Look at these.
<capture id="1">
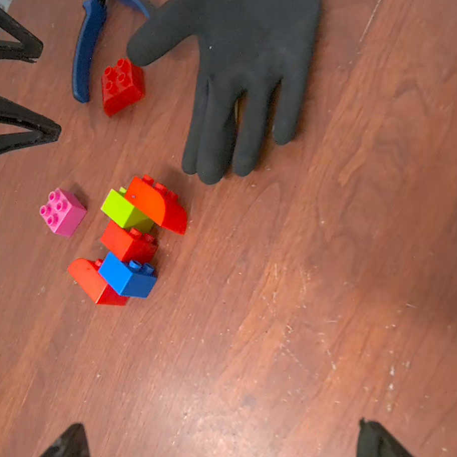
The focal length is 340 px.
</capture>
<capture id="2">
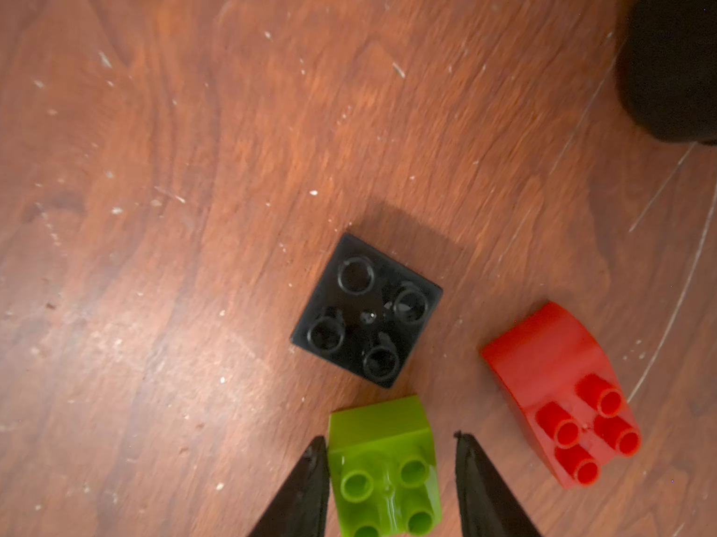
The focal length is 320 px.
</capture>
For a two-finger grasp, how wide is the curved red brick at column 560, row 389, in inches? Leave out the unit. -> 1.3
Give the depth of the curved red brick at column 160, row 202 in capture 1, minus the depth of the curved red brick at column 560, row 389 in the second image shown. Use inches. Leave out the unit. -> 6.1
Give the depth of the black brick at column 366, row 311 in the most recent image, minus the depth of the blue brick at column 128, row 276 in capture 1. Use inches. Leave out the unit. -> -6.8
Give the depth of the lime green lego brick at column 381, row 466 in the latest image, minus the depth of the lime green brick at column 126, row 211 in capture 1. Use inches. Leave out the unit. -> -7.1
